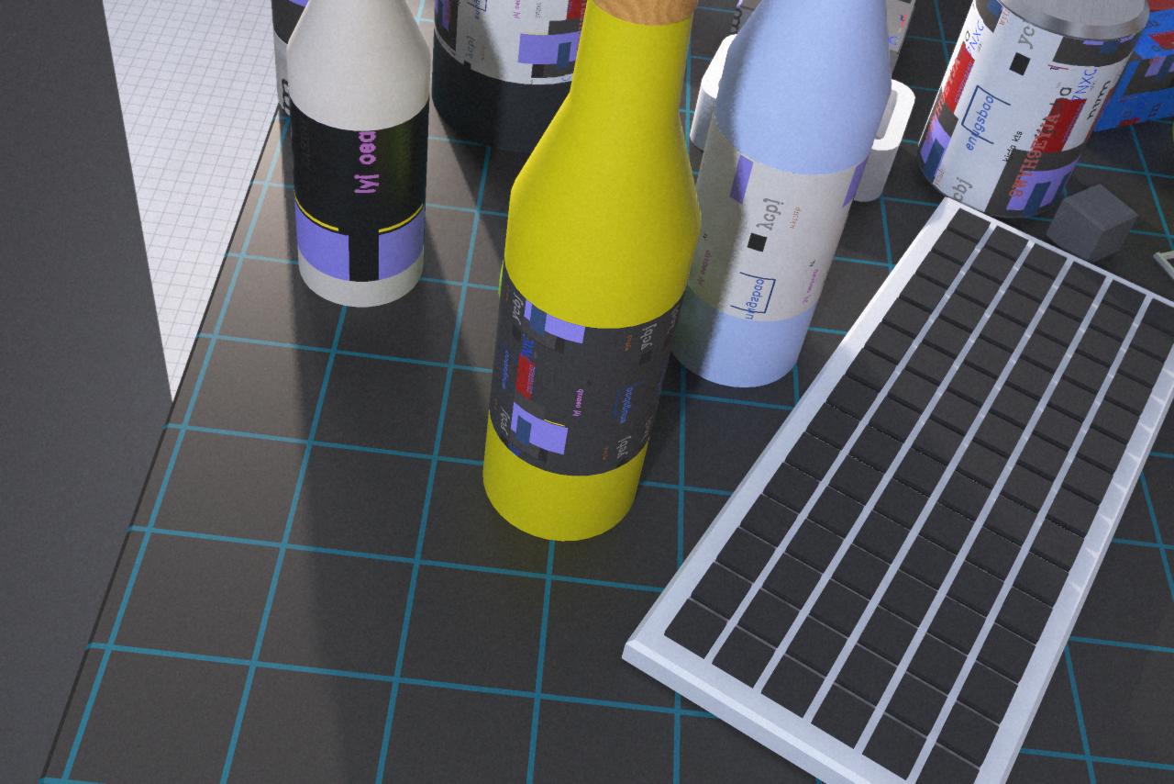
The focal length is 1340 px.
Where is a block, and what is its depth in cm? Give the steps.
Position in the image: (1091, 224)
Opposite edges: (1068, 253), (1114, 195)
Apparent size = sqrt((1114 - 1068)**2 + (253 - 195)**2) = 74 px
True size ~ 3.4 cm
Distance from the camera = focal length * true size / apparent size = 1340 * 3.4 / 74 = 61.6 cm
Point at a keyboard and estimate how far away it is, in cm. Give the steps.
Position in the image: (925, 515)
Opposite edges: (790, 414), (1086, 596)
Apparent size = sqrt((1086 - 790)**2 + (596 - 414)**2) = 347 px
True size ~ 12.9 cm
Distance from the camera = focal length * true size / apparent size = 1340 * 12.9 / 347 = 49.8 cm
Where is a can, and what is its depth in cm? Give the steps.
Position in the image: (1024, 99)
Opposite edges: (952, 57), (1097, 121)
Apparent size = sqrt((1097 - 952)**2 + (121 - 57)**2) = 158 px
True size ~ 7.2 cm
Distance from the camera = focal length * true size / apparent size = 1340 * 7.2 / 158 = 61.1 cm
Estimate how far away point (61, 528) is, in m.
1.157
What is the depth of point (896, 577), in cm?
48.6
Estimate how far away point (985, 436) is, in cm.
53.7
